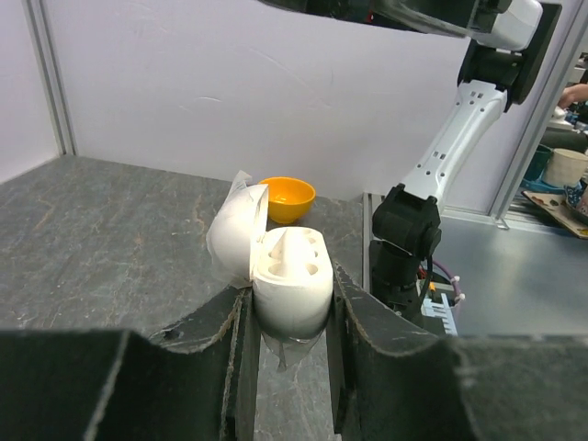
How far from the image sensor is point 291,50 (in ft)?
2.302

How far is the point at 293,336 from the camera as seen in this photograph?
10.2cm

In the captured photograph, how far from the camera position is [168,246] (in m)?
0.582

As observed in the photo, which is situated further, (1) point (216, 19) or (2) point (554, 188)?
(2) point (554, 188)

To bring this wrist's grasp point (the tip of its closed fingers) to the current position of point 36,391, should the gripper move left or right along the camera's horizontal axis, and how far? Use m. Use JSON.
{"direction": "left", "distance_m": 0.021}

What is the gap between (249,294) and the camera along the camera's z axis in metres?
0.106

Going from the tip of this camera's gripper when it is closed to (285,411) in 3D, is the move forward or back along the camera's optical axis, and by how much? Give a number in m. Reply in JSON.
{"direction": "forward", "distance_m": 0.219}

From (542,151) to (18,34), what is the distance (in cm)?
123.9

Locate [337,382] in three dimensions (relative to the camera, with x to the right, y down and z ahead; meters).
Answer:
(0.010, 0.041, 0.092)

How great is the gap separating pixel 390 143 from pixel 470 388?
77.5 centimetres

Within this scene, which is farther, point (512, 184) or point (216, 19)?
point (512, 184)

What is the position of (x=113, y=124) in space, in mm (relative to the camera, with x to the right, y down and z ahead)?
(-432, -227, 831)

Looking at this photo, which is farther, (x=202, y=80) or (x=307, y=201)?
(x=202, y=80)

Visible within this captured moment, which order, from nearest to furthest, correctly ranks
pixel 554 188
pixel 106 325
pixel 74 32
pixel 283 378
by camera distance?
pixel 283 378 < pixel 106 325 < pixel 74 32 < pixel 554 188

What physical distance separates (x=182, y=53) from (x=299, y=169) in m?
0.340

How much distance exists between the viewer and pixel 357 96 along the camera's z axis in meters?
0.726

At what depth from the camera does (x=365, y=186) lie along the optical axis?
818 millimetres

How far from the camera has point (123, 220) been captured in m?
0.631

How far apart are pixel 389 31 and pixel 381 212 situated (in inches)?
15.14

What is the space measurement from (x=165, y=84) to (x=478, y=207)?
0.736 metres

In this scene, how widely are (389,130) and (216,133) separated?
377 millimetres

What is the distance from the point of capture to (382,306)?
9.7 cm

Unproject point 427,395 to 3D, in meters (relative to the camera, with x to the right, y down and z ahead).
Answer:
(0.014, 0.019, 0.039)

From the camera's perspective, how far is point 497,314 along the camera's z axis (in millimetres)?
526

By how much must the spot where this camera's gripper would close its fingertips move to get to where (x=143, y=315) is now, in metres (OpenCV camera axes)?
(-0.195, 0.100, 0.304)

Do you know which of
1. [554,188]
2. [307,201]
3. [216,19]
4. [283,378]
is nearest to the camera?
[283,378]

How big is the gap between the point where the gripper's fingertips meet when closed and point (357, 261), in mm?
469
